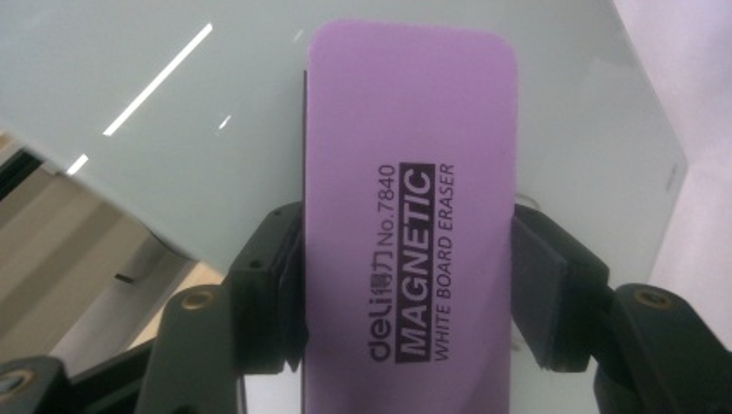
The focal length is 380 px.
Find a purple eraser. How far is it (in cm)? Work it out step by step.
Location: (410, 142)
Edge pixels: (306, 216), (509, 221)
Size in the image = sqrt((509 - 306)^2 + (221 - 216)^2) = 203 px
Physical size: about 4.7 cm
Depth = focal length * physical size / size in the image = 380 * 4.7 / 203 = 8.8 cm
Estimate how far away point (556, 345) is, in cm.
7.3
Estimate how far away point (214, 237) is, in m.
0.106
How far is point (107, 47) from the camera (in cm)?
9.1
